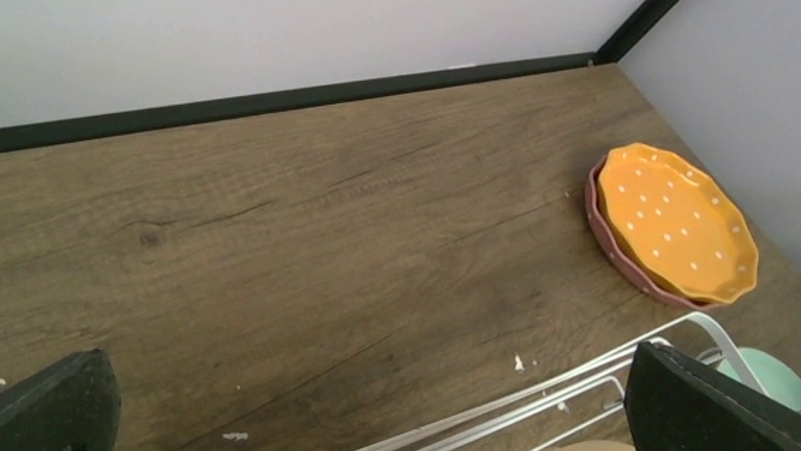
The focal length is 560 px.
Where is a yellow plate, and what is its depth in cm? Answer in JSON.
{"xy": [675, 224], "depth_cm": 60.6}
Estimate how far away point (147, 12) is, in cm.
39.8
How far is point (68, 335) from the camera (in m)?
0.330
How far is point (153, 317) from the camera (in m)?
0.355
